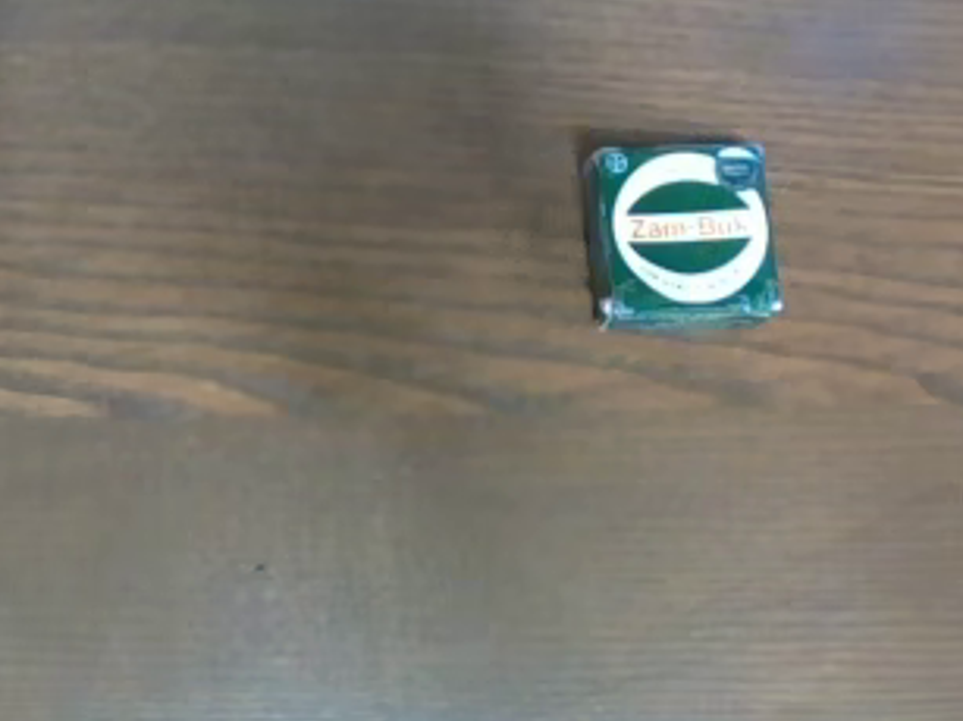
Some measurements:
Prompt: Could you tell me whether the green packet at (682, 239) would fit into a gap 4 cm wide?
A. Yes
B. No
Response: B.

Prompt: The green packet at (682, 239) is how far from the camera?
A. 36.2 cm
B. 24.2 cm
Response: A.

